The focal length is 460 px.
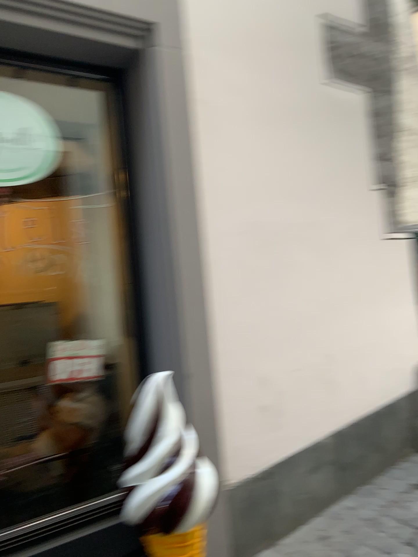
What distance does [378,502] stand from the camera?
7.09 ft

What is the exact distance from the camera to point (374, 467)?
96.2 inches

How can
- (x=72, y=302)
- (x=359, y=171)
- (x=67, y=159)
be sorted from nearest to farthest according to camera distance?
(x=359, y=171) → (x=67, y=159) → (x=72, y=302)

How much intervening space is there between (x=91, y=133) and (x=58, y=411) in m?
1.77

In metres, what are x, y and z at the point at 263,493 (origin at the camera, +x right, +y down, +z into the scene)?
(0.24, 0.97, 2.03)

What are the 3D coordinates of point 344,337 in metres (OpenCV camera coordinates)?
(0.70, 0.34, 2.40)

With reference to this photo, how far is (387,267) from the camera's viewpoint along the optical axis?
8.82ft

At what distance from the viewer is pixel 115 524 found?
6.02ft

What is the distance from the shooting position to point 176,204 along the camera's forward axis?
185 cm

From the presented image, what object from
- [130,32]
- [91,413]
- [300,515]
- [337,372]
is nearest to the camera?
[130,32]

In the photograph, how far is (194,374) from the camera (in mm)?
1866

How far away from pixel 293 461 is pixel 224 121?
5.16ft

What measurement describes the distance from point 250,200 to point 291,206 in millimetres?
259

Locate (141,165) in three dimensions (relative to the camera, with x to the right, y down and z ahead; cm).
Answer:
(-27, -43, 188)

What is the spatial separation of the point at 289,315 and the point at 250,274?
30 cm

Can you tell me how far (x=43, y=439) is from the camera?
9.47ft

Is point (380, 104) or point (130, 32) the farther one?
point (380, 104)

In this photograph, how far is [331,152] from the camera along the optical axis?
7.99ft

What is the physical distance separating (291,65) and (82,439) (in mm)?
2472

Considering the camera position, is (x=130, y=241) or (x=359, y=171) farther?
(x=359, y=171)

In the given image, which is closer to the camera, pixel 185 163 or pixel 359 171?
pixel 185 163

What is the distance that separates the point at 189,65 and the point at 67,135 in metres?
1.19

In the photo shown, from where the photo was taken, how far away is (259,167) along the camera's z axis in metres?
2.14
